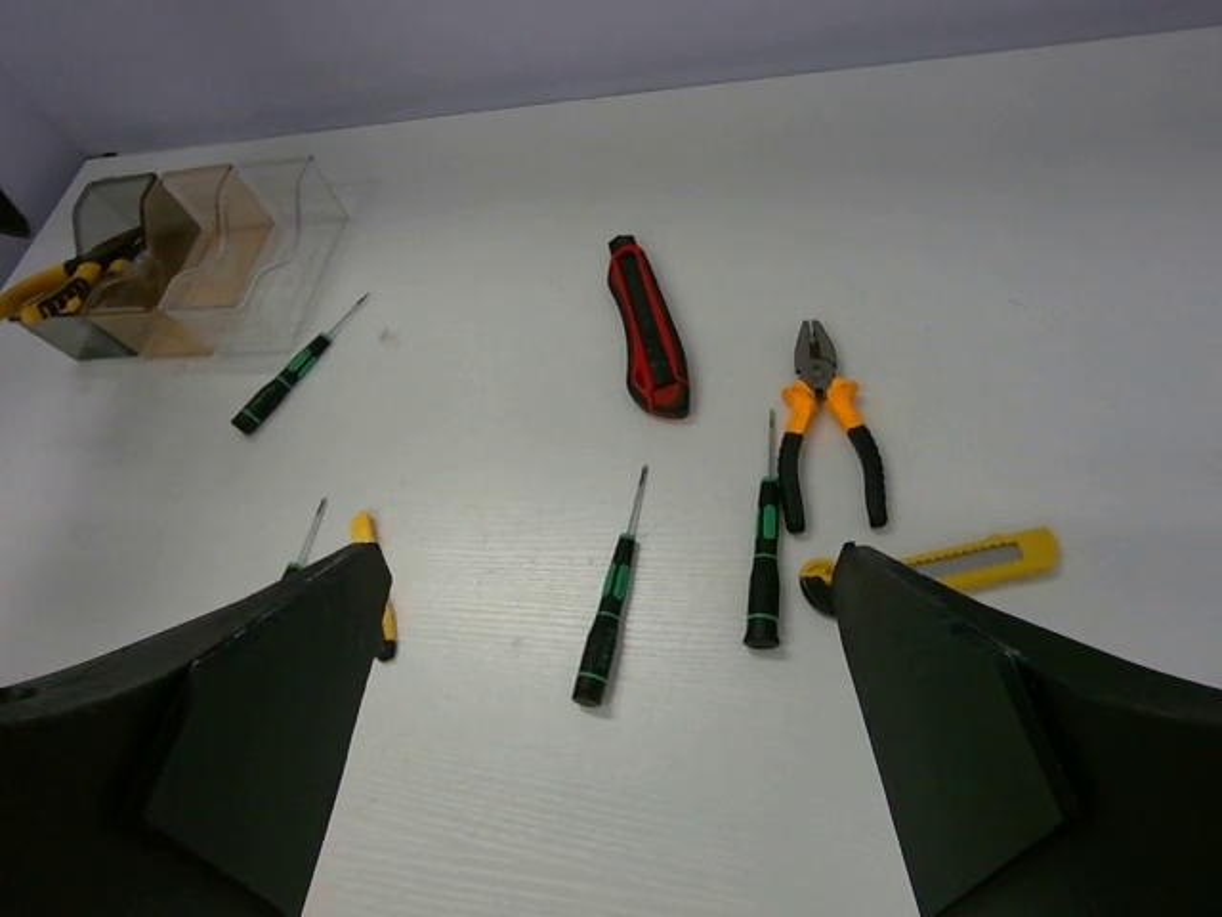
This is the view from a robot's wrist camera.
- Sweeping your eyes across this photo in one direction, from which side, left or right, should you start so that the red utility knife at (x=652, y=329) is seen before the yellow utility knife at (x=967, y=560)?
= left
- After flipping this image so left swaps with right, is the yellow utility knife at (x=967, y=560) on the right or left?
= left
- Tearing strips off a print of this image starting at its top, which of the green-black screwdriver at (x=611, y=621) or the red utility knife at (x=652, y=329) is torn away first?
= the red utility knife
